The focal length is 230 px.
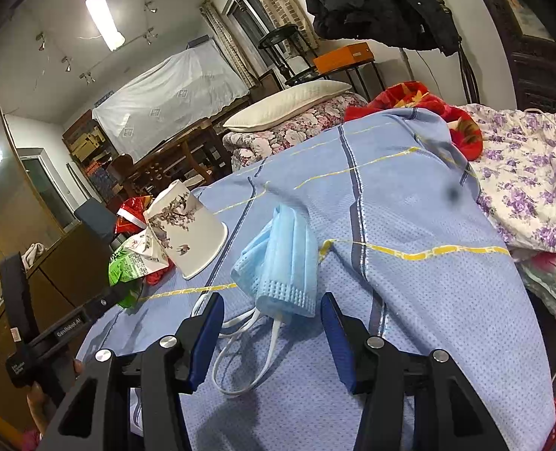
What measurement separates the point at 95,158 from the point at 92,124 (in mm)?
517

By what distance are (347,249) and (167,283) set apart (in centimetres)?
21.1

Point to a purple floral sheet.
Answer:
[527, 187]

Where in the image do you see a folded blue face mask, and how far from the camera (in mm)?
[283, 262], 112 mm

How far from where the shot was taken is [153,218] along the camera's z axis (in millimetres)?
195

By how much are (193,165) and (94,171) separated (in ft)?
8.458

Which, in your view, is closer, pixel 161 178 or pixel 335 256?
pixel 335 256

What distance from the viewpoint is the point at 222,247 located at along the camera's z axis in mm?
244

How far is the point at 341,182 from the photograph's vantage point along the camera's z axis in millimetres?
232

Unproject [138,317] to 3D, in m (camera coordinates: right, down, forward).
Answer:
(-0.159, 0.103, 0.214)

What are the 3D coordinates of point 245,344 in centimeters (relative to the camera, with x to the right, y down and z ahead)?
(-2.0, 7.2, 12.6)

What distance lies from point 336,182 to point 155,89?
10.775ft

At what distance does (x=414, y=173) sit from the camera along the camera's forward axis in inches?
7.20

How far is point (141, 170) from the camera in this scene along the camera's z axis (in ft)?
3.131

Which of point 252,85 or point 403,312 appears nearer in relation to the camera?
point 403,312

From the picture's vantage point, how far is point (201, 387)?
0.362ft

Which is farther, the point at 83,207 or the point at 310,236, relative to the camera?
the point at 83,207

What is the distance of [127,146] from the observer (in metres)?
2.442

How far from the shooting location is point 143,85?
2.303 m
